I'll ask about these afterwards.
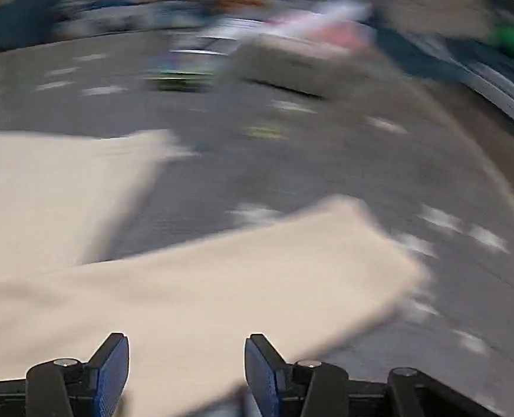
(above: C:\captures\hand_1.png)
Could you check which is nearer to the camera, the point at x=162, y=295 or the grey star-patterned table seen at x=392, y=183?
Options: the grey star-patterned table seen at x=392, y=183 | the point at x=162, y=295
the point at x=162, y=295
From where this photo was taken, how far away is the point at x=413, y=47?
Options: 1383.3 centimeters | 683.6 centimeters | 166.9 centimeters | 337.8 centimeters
166.9 centimeters
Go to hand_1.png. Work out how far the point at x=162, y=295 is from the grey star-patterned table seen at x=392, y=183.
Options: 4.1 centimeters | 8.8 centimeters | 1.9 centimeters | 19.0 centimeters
19.0 centimeters
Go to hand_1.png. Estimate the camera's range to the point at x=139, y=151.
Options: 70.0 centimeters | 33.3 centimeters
33.3 centimeters
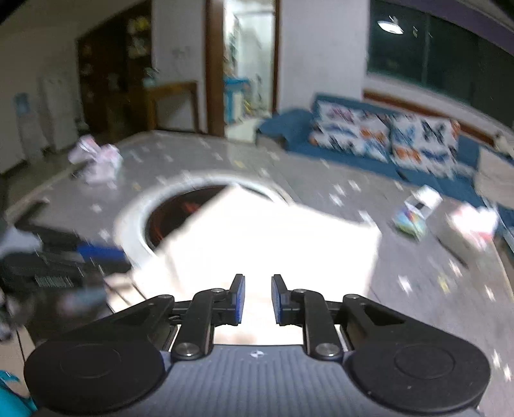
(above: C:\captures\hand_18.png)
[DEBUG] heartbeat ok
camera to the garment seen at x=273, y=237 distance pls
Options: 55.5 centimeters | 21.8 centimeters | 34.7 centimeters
34.7 centimeters
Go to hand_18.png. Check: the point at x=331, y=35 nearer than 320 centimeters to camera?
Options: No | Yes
Yes
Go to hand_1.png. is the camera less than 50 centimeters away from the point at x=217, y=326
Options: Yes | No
Yes
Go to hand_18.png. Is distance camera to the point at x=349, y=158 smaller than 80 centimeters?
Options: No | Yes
No
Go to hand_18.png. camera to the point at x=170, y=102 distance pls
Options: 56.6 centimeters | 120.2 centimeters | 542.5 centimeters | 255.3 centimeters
255.3 centimeters
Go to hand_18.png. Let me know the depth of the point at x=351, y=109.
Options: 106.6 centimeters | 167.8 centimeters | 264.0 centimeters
167.8 centimeters
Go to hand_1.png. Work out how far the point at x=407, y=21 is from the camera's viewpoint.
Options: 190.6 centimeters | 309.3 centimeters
190.6 centimeters
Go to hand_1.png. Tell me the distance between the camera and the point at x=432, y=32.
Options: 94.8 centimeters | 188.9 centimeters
188.9 centimeters
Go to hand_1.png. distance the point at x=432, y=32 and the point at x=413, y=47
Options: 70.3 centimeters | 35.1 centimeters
35.1 centimeters
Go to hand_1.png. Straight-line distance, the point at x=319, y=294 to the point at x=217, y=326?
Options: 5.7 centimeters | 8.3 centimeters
5.7 centimeters
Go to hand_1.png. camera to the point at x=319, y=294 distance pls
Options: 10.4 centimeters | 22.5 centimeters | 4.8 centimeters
22.5 centimeters
